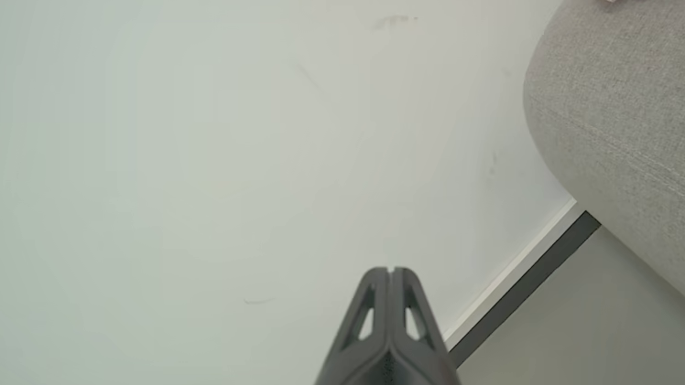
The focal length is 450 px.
The surface at <118, 62> lies at roughly 53.8 cm from the camera.
Seen from the camera, the surface at <143, 108> lies at a depth of 55.7 cm.
The surface at <484, 133> lies at roughly 58.2 cm from the camera.
